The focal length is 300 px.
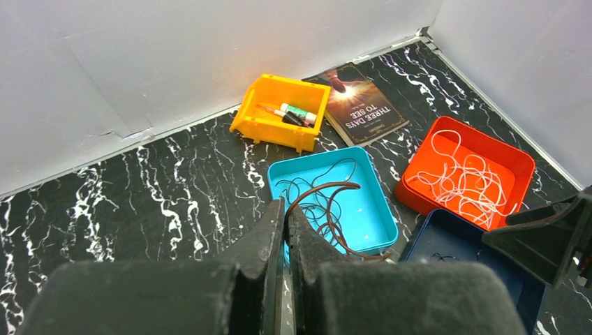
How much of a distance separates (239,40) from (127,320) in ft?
1.986

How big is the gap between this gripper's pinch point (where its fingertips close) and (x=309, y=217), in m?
0.388

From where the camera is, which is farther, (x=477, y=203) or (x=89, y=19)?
(x=477, y=203)

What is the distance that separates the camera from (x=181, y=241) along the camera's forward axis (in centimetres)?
52.8

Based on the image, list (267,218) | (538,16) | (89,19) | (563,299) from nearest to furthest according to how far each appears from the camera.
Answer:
1. (267,218)
2. (89,19)
3. (563,299)
4. (538,16)

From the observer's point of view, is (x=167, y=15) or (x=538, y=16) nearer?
(x=167, y=15)

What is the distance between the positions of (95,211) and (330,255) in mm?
608

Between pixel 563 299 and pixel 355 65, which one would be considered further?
pixel 355 65

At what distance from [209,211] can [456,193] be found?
45.5 centimetres

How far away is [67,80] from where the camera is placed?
1.592 ft

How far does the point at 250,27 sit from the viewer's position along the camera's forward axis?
560mm

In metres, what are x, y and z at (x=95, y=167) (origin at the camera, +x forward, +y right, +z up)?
(0.603, -0.393, 0.007)

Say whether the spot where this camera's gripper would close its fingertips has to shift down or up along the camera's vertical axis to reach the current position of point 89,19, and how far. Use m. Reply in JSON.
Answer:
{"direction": "up", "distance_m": 0.237}

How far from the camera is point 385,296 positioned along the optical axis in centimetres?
3.1

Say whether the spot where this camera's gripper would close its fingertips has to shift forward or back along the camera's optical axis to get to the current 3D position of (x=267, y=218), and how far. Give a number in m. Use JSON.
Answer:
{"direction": "back", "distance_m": 0.033}

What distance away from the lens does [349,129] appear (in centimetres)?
61.9

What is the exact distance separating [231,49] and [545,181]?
65.5 centimetres

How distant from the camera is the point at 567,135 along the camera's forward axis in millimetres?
587

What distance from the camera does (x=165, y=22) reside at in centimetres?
48.4

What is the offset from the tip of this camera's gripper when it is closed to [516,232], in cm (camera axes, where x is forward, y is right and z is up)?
(16.0, 23.6, -4.6)

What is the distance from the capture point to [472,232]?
0.488 m

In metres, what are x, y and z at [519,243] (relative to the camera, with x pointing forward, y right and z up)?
(0.309, 0.238, -0.076)

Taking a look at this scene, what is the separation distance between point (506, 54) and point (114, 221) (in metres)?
0.859

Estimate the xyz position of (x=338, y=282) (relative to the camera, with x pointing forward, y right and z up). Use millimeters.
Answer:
(33, 5, -12)

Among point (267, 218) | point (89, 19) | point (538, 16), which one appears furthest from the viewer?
point (538, 16)

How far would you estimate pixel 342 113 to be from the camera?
25.26 inches
